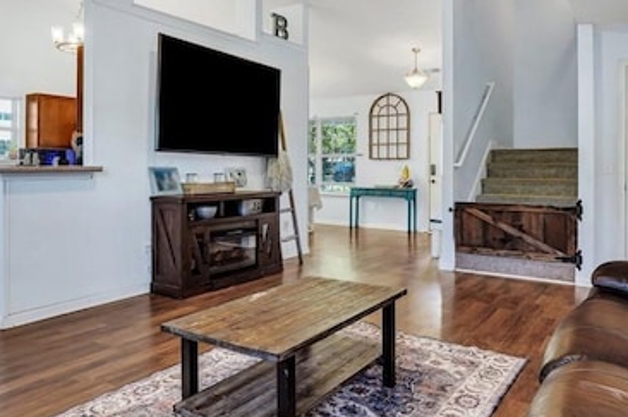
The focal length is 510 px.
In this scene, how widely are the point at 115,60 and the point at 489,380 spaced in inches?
135

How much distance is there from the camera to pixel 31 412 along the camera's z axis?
2294 mm

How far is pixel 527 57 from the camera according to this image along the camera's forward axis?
7.56 m

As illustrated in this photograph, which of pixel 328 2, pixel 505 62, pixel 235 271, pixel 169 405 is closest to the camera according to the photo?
pixel 169 405

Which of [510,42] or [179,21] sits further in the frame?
[510,42]

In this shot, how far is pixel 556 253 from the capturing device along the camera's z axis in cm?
489

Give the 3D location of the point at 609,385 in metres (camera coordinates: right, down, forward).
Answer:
(0.86, 0.50, 1.54)

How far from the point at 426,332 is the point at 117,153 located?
270cm

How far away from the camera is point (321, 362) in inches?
94.9

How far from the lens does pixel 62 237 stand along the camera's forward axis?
3.73 m

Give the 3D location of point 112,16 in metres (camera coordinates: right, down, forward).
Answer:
(-1.59, -1.52, 3.85)

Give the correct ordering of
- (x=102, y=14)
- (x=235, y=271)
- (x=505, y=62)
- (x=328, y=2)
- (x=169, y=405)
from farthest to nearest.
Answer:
1. (x=505, y=62)
2. (x=328, y=2)
3. (x=235, y=271)
4. (x=102, y=14)
5. (x=169, y=405)

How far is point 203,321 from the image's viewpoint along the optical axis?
6.75 ft

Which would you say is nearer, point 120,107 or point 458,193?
point 120,107

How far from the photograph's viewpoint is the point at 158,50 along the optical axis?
403 centimetres

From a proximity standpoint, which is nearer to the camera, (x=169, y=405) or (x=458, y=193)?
(x=169, y=405)

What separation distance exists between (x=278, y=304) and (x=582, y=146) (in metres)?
3.70

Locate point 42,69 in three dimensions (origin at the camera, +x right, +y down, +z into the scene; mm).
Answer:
(-3783, -1945, 6890)

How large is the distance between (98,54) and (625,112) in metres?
4.65

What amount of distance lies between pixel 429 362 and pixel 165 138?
2774 millimetres

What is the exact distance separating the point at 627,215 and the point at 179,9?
566 centimetres

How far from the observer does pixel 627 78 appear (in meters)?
4.64

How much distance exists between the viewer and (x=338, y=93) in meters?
9.12
